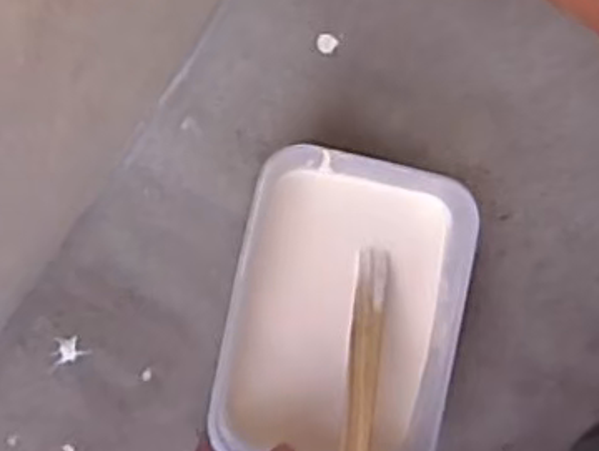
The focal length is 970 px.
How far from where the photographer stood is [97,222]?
2.188ft

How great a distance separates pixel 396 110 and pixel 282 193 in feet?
0.322

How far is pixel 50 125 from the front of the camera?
0.472 metres

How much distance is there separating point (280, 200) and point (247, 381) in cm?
12.1

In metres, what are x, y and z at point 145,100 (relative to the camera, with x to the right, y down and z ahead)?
(-0.097, -0.079, 0.620)

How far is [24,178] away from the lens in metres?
0.488

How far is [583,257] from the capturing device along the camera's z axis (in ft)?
2.164

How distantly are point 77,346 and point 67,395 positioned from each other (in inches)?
1.32

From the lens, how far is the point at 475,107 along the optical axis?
26.06 inches

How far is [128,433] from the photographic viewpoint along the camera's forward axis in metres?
0.667

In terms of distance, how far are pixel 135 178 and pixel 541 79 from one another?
0.929 feet

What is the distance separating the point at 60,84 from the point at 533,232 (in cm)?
35.4

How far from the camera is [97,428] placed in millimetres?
669

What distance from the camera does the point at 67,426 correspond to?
0.671 metres

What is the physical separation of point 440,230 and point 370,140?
0.267 feet

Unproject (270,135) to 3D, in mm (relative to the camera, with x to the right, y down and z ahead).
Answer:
(-20, -62, 670)

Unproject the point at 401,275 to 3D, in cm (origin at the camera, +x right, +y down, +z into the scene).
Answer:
(6.8, 3.3, 64.3)

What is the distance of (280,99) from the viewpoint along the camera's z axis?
26.32 inches
